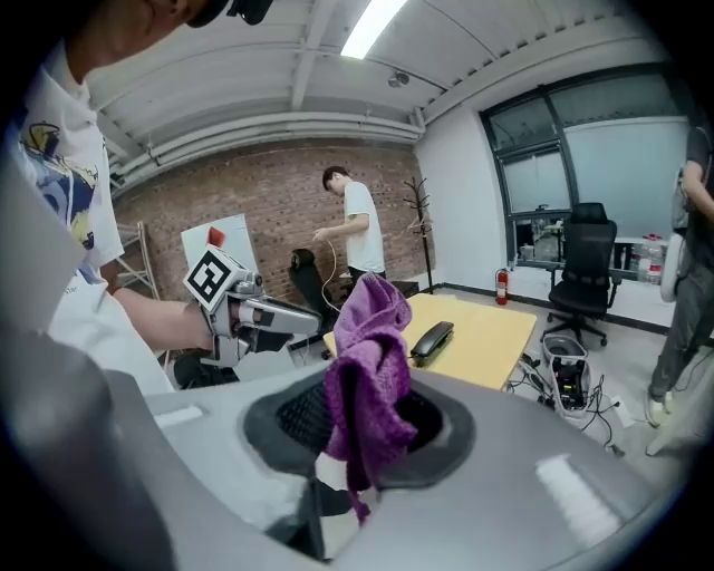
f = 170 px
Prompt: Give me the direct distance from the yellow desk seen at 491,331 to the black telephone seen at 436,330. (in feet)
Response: 0.7

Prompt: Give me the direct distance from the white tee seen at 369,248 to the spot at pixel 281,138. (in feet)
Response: 6.0

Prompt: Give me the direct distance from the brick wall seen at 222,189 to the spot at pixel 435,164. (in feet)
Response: 9.4

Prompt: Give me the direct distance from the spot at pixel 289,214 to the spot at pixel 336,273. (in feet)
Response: 2.9

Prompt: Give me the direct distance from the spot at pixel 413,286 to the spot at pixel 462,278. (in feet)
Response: 3.9

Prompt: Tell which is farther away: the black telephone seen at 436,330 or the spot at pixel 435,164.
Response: spot at pixel 435,164

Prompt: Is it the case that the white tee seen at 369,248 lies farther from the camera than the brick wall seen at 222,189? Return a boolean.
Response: false

